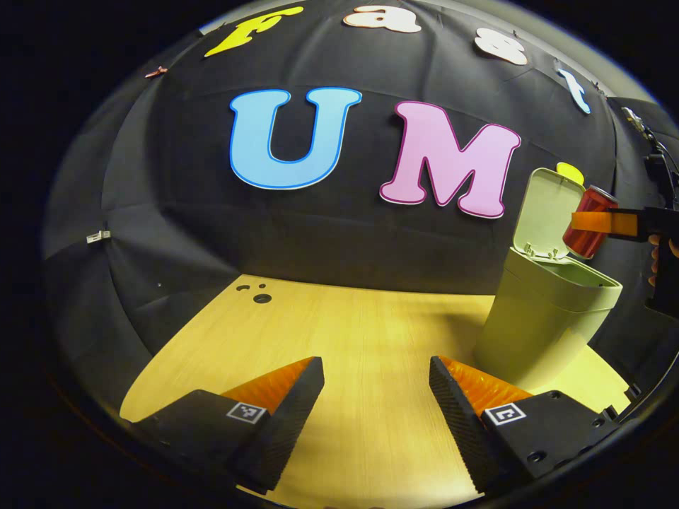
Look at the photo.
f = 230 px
[request] Say the depth of the point at column 440, row 254. Round it.
[reply] Depth: 23 inches.
[request] distance camera the point at column 470, row 173
Round it.
[reply] 19 inches.
[request] Going by depth from the camera, is the point at column 380, row 121 the nearer one relative to the point at column 211, row 220? Reply YES or NO.
[reply] YES
[request] Depth to the point at column 523, row 266, please. Round it.
[reply] 11 inches or so.
[request] How far is the point at column 526, row 173 from where the picture was taken? Round it.
[reply] 16 inches or so.
[request] Distance of the point at column 303, row 389 from the lens? Round it.
[reply] 4 inches, roughly.
[request] What's the length of the vector from the point at column 211, row 220 to the point at column 470, row 173? Round it.
[reply] 28 inches or so.
